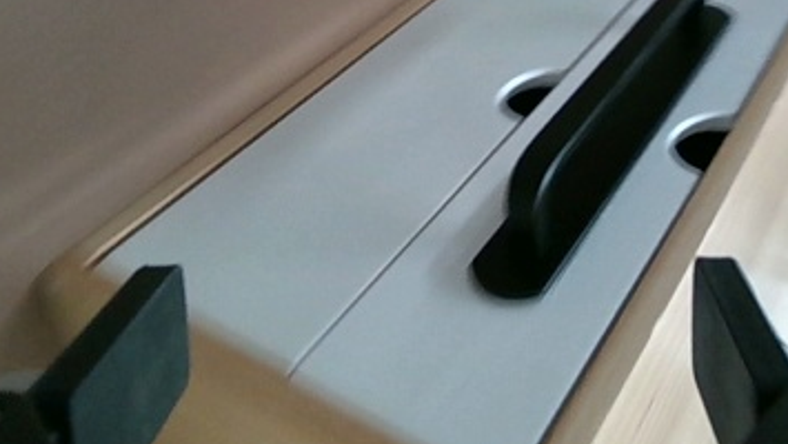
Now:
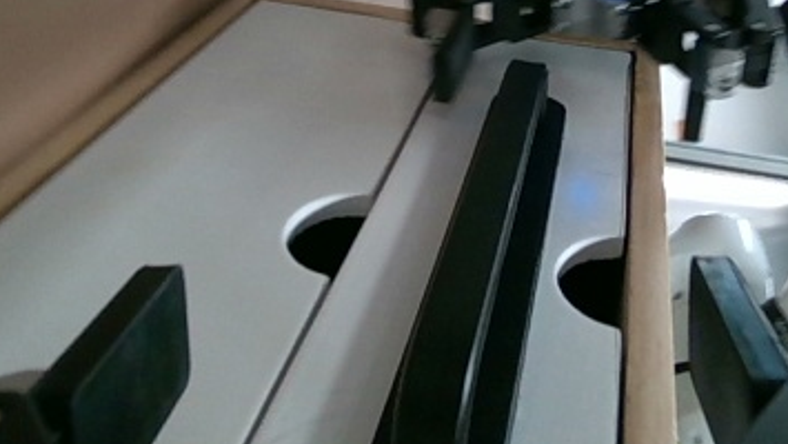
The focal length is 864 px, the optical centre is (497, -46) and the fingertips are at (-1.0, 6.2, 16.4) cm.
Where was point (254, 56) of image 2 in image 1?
out of view
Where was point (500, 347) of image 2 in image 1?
[606, 171]
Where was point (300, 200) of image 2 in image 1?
[517, 72]
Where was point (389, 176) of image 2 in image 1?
[581, 60]
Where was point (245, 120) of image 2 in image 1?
[497, 16]
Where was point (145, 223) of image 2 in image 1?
[420, 80]
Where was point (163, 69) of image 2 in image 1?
out of view
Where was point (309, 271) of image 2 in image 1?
[510, 118]
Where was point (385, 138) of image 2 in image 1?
[589, 32]
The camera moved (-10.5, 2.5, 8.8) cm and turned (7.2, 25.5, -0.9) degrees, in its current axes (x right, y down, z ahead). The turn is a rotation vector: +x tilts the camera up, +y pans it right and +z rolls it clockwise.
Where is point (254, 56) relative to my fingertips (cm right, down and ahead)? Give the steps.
In image 1: out of view, so can't triangulate
Depth by eye ≈ 36.2 cm
Right of the camera = (x - centre x) * depth / focal length = (254 - 497) * 36.2 / 864 = -10.2 cm
Down from the camera = (y - centre y) * depth / focal length = (56 - (-46)) * 36.2 / 864 = 4.3 cm
Offset = (right, down, depth) - fingertips = (-10.2, 4.3, 36.2) - (-1.0, 6.2, 16.4) = (-9.2, -1.9, 19.8) cm
Is that point where the fingertips would close? no
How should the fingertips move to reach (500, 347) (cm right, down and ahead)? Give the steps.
In image 1: (606, 171)
Lens distortion: small
With the camera's turn undone = (606, 171) rotated by (-7.2, -25.5, 0.9) degrees = (202, 305)
Disparity in x = 202 - 500 = -298 px
Pixels from centre = 202 - 497 = -295 px
Depth = (focal length * move right - pixels from centre * move ahead) / disparity = (864 * (-10.5) - (-295) * 8.8) / (-298) = (-9072 - (-2596)) / (-298) = -6476 / (-298) = 21.7 cm
Right of the camera = (x - centre x) * depth / focal length = (500 - 497) * 21.7 / 864 = 0.1 cm
Down from the camera = (y - centre y) * depth / focal length = (347 - (-46)) * 21.7 / 864 = 9.9 cm
Offset = (right, down, depth) - fingertips = (0.1, 9.9, 21.7) - (-1.0, 6.2, 16.4) = (1.1, 3.7, 5.3) cm
Is that point where the fingertips would close? no
